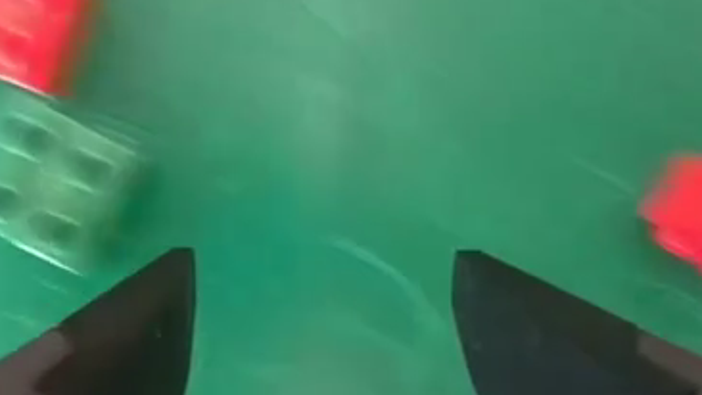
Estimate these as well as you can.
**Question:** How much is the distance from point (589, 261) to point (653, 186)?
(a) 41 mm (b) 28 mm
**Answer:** b

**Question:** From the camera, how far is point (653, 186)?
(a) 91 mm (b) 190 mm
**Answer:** b

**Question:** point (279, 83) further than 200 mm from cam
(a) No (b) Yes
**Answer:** a

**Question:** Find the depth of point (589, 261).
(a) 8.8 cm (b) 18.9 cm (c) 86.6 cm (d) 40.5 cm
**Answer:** b

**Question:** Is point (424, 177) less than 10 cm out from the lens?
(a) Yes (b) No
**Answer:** b

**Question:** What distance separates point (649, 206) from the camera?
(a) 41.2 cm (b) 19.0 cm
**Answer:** b

